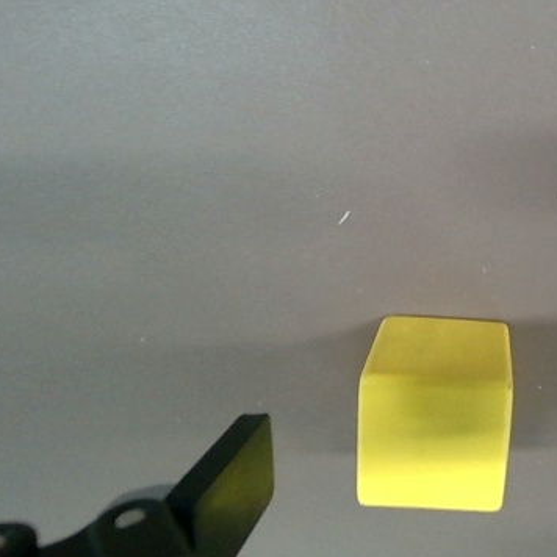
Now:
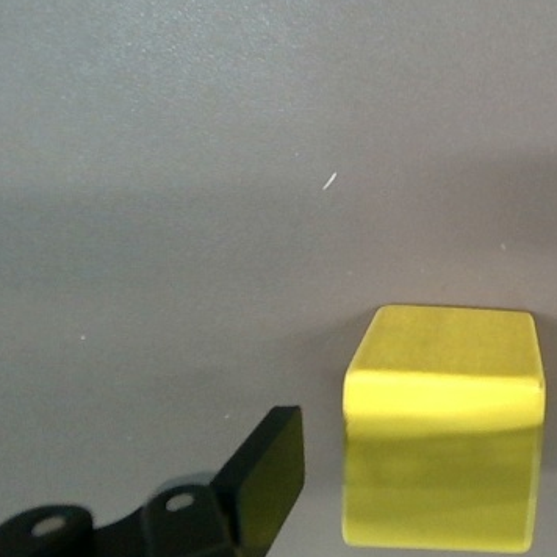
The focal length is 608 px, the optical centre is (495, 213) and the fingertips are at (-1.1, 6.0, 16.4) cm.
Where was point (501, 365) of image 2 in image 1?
[479, 368]
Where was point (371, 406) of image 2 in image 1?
[379, 400]
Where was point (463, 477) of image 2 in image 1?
[450, 455]
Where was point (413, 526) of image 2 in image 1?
[411, 490]
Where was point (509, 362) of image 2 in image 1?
[485, 366]
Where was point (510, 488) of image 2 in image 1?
[487, 463]
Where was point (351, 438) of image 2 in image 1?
[364, 425]
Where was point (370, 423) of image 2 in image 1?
[378, 413]
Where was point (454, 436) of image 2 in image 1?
[442, 423]
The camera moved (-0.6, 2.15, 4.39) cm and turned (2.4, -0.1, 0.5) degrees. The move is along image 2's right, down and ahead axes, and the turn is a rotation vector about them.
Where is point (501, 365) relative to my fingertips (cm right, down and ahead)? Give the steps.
In image 1: (479, 368)
Lens distortion: small
With the camera's turn undone = (479, 368) rotated by (-2.4, 0.1, -0.5) degrees = (481, 396)
Parallax in y = 396 - 365 = 31 px
Pixels from centre = 396 - 213 = 183 px
Depth = (focal length · move down - pixels from centre · move ahead) / parallax = (608 · 2.15 - 183 · 4.39) / 31 = (1307.2 - 803.37) / 31 = 503.83 / 31 = 16.3 cm
Right of the camera = (x - centre x) · depth / focal length = (501 - 495) · 16.3 / 608 = 0.2 cm
Down from the camera = (y - centre y) · depth / focal length = (365 - 213) · 16.3 / 608 = 4.1 cm
Offset = (right, down, depth) - fingertips = (0.2, 4.1, 16.3) - (-1.1, 6.0, 16.4) = (1.3, -1.9, -0.1) cm
Between the fingers? no
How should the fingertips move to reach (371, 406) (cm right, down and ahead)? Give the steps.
In image 1: (379, 400)
Lens distortion: small
With the camera's turn undone = (379, 400) rotated by (-2.4, 0.1, -0.5) degrees = (380, 429)
Parallax in y = 429 - 406 = 23 px
Pixels from centre = 429 - 213 = 216 px
Depth = (focal length · move down - pixels from centre · move ahead) / parallax = (608 · 2.15 - 216 · 4.39) / 23 = (1307.2 - 948.24) / 23 = 358.96 / 23 = 15.6 cm
Right of the camera = (x - centre x) · depth / focal length = (371 - 495) · 15.6 / 608 = -3.2 cm
Down from the camera = (y - centre y) · depth / focal length = (406 - 213) · 15.6 / 608 = 5.0 cm
Offset = (right, down, depth) - fingertips = (-3.2, 5.0, 15.6) - (-1.1, 6.0, 16.4) = (-2.1, -1.0, -0.8) cm
Between the fingers? maybe
